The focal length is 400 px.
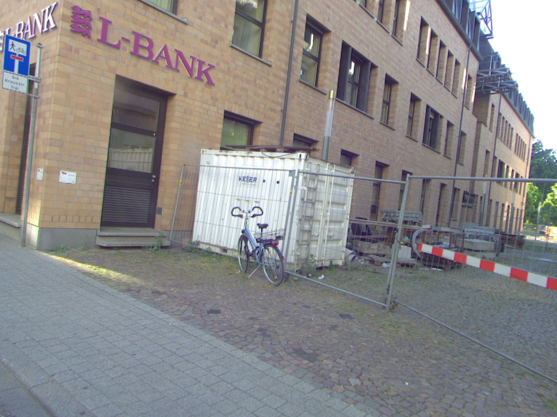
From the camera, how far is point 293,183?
7511 millimetres

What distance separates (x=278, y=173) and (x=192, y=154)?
2.87 metres

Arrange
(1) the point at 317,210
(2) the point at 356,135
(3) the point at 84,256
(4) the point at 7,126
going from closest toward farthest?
(3) the point at 84,256 < (1) the point at 317,210 < (4) the point at 7,126 < (2) the point at 356,135

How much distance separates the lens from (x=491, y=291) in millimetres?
8571

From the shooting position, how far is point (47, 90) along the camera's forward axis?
7875 millimetres

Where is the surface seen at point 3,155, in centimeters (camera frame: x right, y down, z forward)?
(-627, -116, 944)

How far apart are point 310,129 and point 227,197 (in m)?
5.54

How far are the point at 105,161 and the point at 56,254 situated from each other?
2.03m

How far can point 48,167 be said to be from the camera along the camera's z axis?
773 centimetres

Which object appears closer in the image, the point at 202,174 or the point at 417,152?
the point at 202,174

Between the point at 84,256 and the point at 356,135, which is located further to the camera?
the point at 356,135

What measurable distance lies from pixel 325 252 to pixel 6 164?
757cm

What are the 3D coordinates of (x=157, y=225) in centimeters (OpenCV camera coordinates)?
(-294, 40, 989)

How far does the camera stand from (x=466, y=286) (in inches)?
345

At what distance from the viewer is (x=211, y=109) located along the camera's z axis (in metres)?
10.4

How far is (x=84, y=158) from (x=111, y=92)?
1.43 m

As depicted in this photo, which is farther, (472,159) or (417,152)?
(472,159)

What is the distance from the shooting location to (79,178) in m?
8.17

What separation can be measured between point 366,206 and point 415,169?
551 cm

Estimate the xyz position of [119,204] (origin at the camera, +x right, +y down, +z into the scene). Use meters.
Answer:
(-3.58, -0.08, 9.25)

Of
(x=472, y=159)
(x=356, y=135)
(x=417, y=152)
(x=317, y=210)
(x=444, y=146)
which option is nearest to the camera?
(x=317, y=210)

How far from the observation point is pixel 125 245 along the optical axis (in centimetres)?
862

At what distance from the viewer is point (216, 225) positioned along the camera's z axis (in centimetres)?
939
